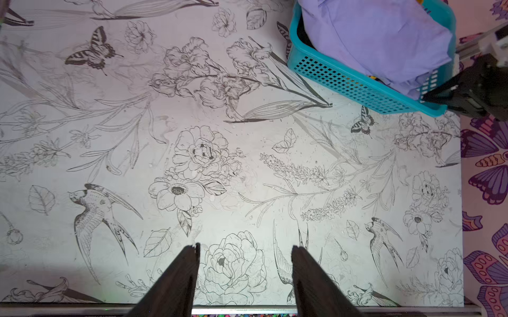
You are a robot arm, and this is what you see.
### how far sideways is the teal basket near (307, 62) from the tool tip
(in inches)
right: 5.0in

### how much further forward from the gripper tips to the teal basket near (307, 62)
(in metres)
0.340m

